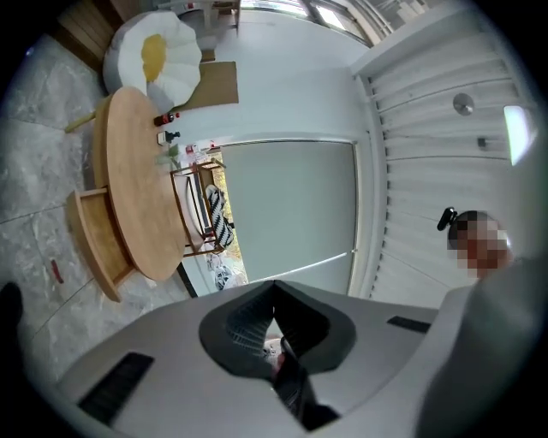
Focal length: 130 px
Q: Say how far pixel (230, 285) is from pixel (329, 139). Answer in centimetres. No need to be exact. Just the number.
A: 220
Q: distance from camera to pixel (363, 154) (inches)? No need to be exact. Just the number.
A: 59
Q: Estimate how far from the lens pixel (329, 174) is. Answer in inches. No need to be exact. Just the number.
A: 61
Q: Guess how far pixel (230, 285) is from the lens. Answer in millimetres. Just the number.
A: 1422
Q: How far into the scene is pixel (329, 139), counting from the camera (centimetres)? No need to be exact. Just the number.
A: 142
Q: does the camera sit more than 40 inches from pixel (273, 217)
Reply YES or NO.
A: YES
